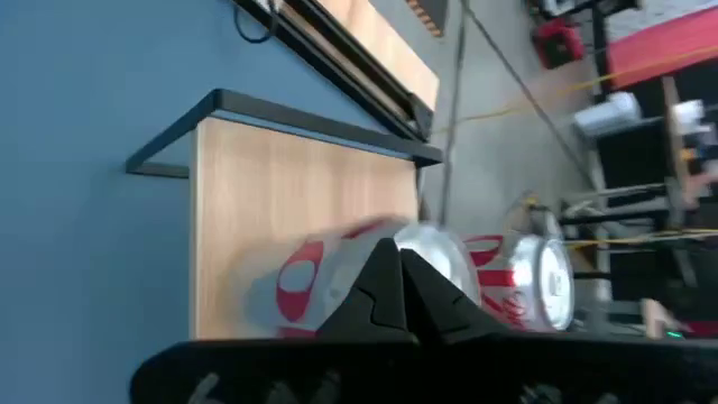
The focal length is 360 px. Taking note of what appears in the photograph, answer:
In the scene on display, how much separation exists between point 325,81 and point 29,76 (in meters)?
0.290

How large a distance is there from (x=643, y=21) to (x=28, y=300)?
5440 millimetres

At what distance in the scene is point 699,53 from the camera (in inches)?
146.07

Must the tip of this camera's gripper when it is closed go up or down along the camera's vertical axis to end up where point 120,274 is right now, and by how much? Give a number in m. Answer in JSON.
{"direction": "down", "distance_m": 0.036}

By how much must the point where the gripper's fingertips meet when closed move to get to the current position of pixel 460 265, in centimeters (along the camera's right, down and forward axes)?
(2.8, 0.6, 3.6)

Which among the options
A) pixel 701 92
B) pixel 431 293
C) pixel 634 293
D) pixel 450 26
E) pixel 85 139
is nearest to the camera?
pixel 431 293

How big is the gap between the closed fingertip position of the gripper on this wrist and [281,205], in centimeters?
12.6

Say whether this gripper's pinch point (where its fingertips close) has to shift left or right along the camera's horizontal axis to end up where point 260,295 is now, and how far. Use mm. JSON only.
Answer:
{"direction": "left", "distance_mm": 66}

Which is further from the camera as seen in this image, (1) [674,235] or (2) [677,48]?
(2) [677,48]

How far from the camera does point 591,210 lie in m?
3.578

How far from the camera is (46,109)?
0.853 ft

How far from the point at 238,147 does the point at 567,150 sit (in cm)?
459.5

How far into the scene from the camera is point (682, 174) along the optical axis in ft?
11.367

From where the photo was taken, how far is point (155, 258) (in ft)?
0.978

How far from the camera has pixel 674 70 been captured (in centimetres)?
388.4

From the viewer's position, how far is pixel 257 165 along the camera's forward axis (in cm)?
21.0

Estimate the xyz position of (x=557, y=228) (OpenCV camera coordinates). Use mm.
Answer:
(1748, 217, 3261)

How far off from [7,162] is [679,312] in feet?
11.427

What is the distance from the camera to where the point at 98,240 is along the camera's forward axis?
0.271m

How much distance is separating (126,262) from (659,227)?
3.475m

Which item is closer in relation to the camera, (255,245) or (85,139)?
(255,245)

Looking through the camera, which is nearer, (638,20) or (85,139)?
(85,139)

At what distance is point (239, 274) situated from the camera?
0.637ft

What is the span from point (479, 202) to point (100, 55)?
235.2 centimetres

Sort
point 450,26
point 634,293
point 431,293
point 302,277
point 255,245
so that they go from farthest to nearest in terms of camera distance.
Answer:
point 634,293
point 450,26
point 255,245
point 302,277
point 431,293

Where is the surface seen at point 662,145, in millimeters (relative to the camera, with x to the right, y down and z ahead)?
(3239, -640, 3885)

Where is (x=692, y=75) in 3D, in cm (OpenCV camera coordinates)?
(346.2, -135.4, 377.5)
